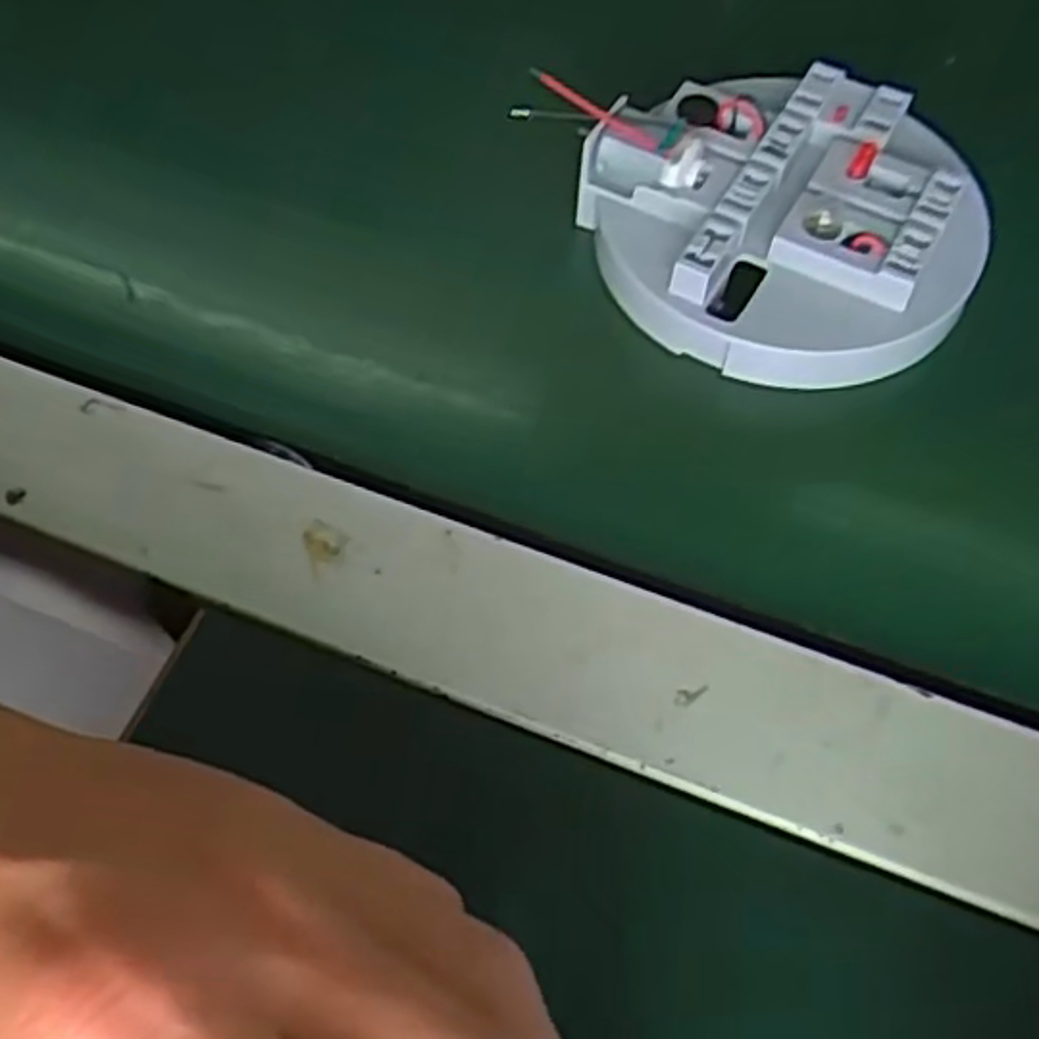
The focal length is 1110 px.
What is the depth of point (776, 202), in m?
0.280
